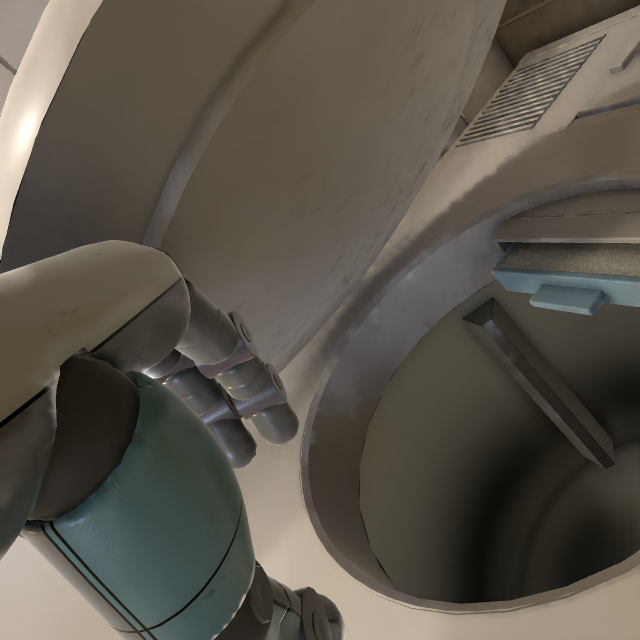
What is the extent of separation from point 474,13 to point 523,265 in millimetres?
209

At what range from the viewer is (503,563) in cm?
71.2

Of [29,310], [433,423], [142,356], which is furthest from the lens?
[433,423]

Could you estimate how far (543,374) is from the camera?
2.111 feet

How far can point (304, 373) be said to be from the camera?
22.11 inches

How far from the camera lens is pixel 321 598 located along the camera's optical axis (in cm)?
17.1

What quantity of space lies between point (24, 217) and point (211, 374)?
3.39 inches

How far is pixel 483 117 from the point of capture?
26.88 inches

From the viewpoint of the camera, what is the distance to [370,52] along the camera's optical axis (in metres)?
0.265

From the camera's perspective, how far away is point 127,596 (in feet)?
0.310

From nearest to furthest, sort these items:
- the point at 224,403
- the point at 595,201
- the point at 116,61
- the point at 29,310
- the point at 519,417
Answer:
the point at 29,310 → the point at 116,61 → the point at 224,403 → the point at 595,201 → the point at 519,417

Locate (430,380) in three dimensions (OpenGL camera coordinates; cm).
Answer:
(14.1, -7.7, -64.9)

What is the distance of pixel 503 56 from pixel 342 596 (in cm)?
77.6

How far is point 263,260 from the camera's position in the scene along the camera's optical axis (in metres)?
0.317

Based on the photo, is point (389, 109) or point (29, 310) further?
point (389, 109)

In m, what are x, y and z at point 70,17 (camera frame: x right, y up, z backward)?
(-0.069, 0.084, -0.141)

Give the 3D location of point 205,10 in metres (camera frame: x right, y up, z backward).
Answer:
(-0.038, 0.103, -0.169)

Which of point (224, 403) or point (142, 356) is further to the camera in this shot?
point (224, 403)

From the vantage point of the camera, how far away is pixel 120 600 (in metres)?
0.095

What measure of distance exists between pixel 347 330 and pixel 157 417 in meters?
0.465

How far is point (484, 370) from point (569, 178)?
294 mm

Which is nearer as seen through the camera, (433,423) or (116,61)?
(116,61)

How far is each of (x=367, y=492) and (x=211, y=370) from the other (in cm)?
41.5
